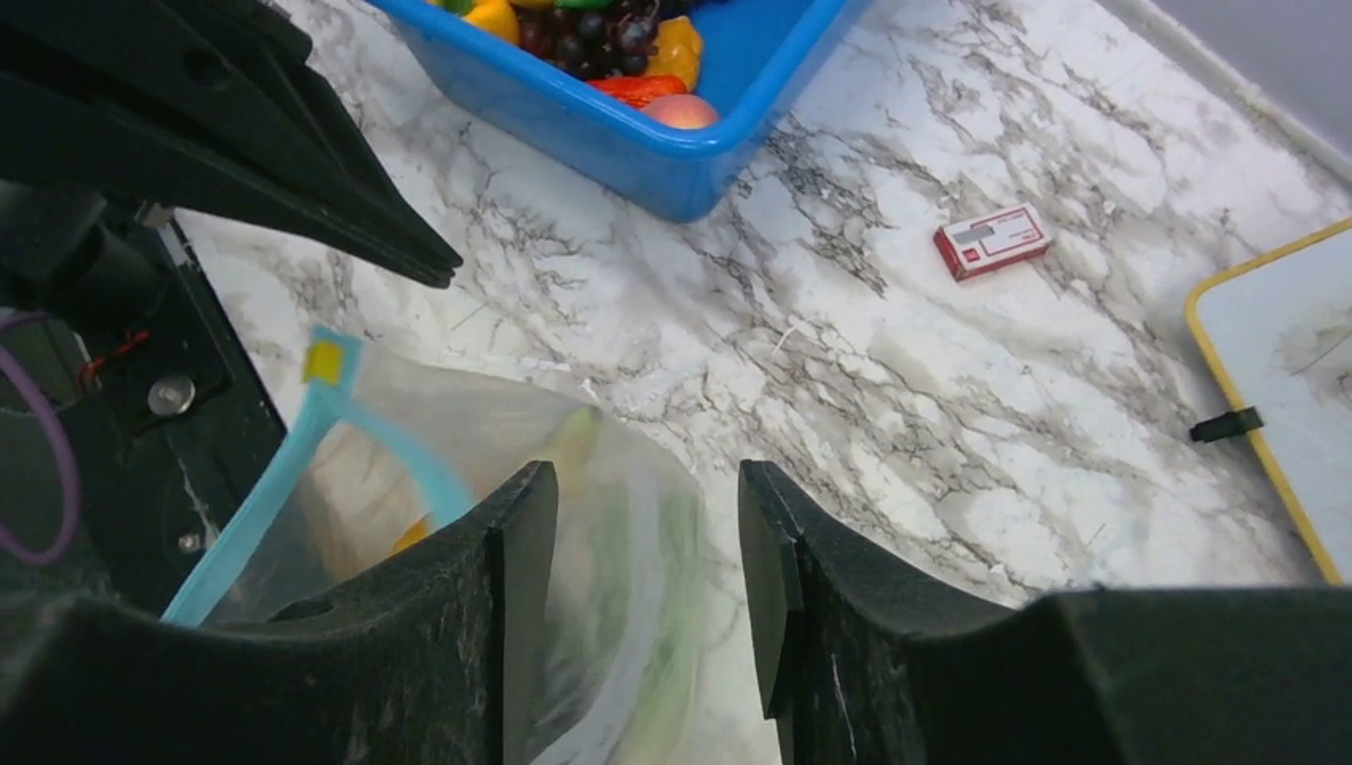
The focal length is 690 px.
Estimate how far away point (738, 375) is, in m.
0.455
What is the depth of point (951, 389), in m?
0.449
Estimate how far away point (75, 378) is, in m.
0.460
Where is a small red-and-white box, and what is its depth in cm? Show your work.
Position in the image: (982, 243)
Edges: (942, 256), (1045, 225)
Span in pixels = √((1045 − 942)² + (256 − 225)²) = 108 px
True span ≈ 7.6 cm
Depth = focal length × true span / span in pixels = 690 × 7.6 / 108 = 48.6 cm
